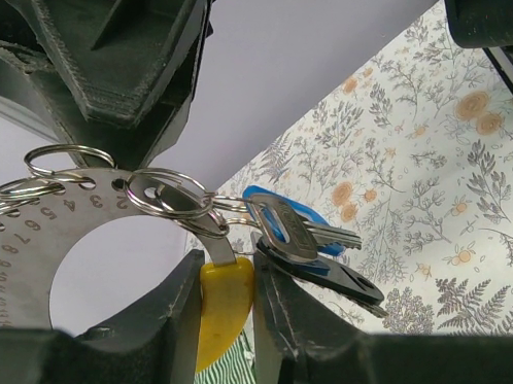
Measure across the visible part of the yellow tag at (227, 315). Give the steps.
True span ≈ 1.5 cm
Edge pixels: (202, 314), (247, 316)
Span in the image = √((247 - 202)² + (316 - 314)²) = 45 px
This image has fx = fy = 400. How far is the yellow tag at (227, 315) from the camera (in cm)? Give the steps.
Depth = focal length × true span / span in the image = 400 × 1.5 / 45 = 13.3 cm
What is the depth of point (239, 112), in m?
0.855
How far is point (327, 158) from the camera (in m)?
0.667
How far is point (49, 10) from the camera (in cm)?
12.4
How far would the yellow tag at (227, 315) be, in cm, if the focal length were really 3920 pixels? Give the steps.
Depth = focal length × true span / span in the image = 3920 × 1.5 / 45 = 130.7 cm
